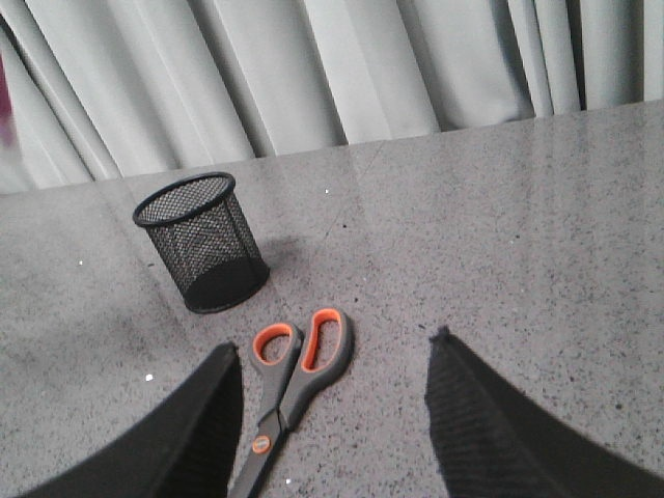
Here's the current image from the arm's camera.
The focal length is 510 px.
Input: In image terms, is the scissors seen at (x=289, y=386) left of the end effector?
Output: yes
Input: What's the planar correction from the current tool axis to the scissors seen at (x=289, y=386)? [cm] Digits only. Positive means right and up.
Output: -2.8, -13.6
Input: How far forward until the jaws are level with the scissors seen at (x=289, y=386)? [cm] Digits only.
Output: 17.9
